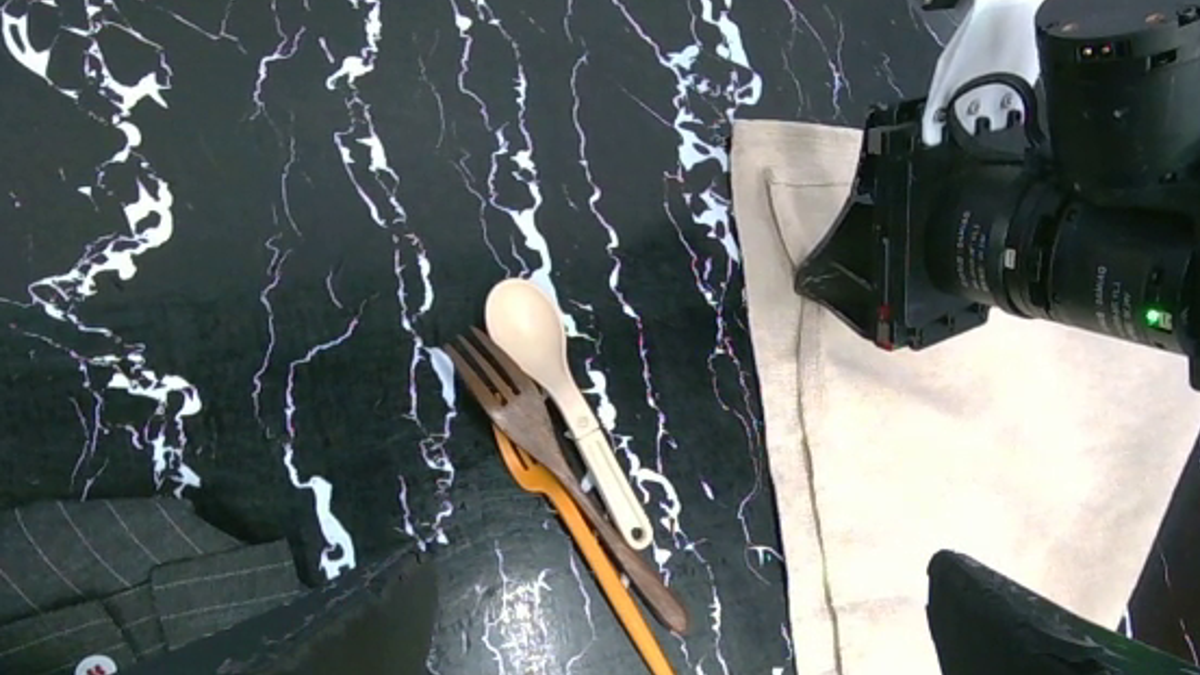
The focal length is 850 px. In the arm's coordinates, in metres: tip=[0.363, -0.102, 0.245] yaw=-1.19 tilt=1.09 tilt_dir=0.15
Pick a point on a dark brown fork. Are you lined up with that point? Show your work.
Dark brown fork: at (513, 400)
Going straight down, the gripper lands at: (468, 588)
Offset right in the picture ≈ 0.011 m
Offset up in the picture ≈ 0.079 m
Picture right, in the arm's axes = (cos(yaw), sin(yaw)) = (cos(-1.19), sin(-1.19)) = (0.372, -0.928)
Picture up, in the arm's axes = (-sin(yaw), cos(yaw)) = (0.928, 0.372)
Move = offset right × picture right + offset up × picture up = 0.011 × (0.372, -0.928) + 0.079 × (0.928, 0.372) = (0.077, 0.019) m
Target = tip + move = (0.363, -0.102) + (0.077, 0.019) = (0.440, -0.083) m
Distance to move = √(0.077² + 0.019²) = 0.079 m
Lined up (within 0.02 m)? 0.079 ≥ 0.02, so no
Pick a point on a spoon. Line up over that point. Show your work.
Spoon: at (524, 317)
Going straight down, the gripper lands at: (468, 588)
Offset right in the picture ≈ 0.015 m
Offset up in the picture ≈ 0.118 m
Picture right, in the arm's axes = (cos(yaw), sin(yaw)) = (cos(-1.19), sin(-1.19)) = (0.372, -0.928)
Picture up, in the arm's axes = (-sin(yaw), cos(yaw)) = (0.928, 0.372)
Move = offset right × picture right + offset up × picture up = 0.015 × (0.372, -0.928) + 0.118 × (0.928, 0.372) = (0.115, 0.030) m
Target = tip + move = (0.363, -0.102) + (0.115, 0.030) = (0.478, -0.072) m
Distance to move = √(0.115² + 0.030²) = 0.119 m
Lined up to begin with (within 0.02 m)? 0.119 ≥ 0.02, so no
